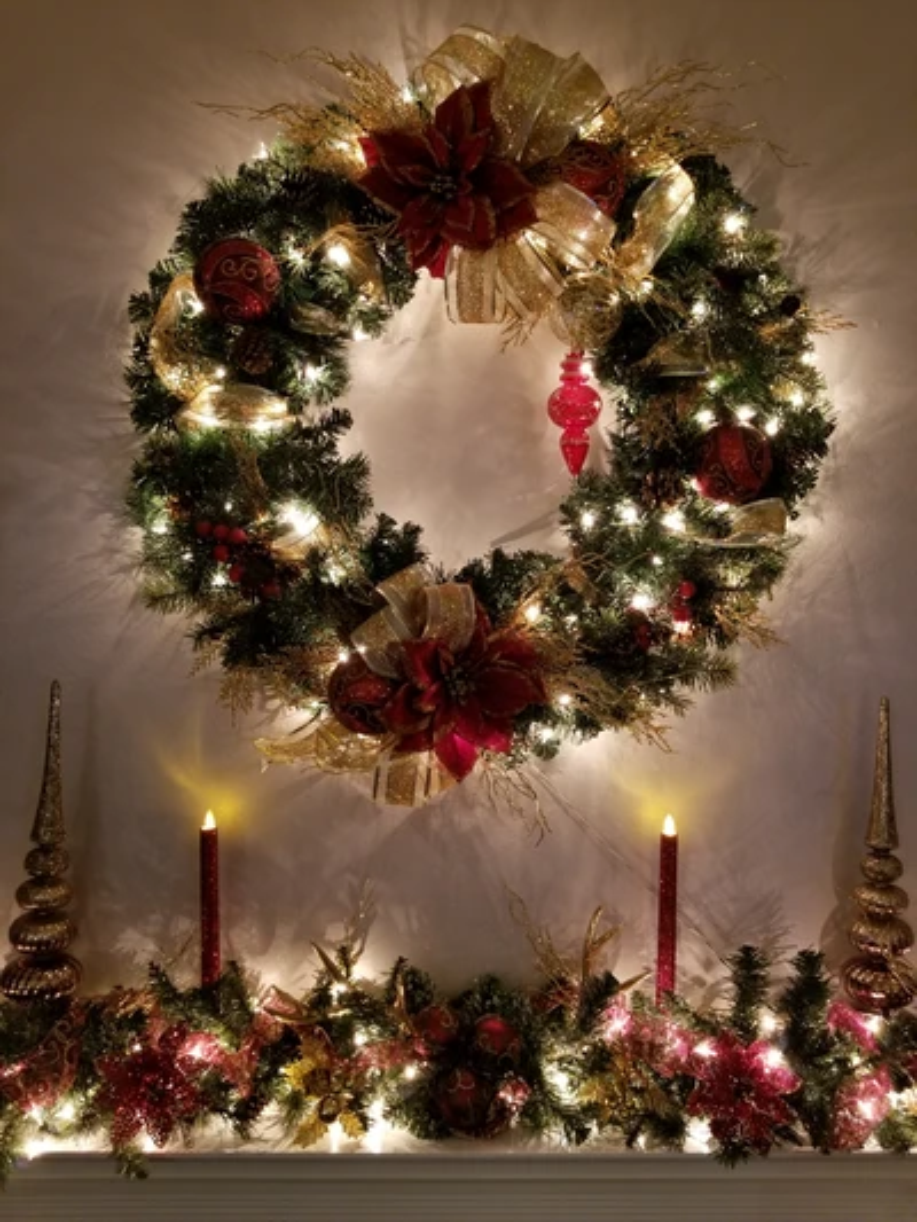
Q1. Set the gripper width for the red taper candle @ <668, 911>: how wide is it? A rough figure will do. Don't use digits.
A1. two centimetres

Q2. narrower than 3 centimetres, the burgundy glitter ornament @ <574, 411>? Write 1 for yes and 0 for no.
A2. 0

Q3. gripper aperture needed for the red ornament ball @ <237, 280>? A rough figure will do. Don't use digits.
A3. nine centimetres

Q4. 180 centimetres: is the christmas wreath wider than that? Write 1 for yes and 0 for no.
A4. 0

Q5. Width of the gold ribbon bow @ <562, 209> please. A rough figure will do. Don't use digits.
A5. thirty-two centimetres

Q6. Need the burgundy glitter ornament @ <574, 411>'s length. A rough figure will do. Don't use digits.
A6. fourteen centimetres

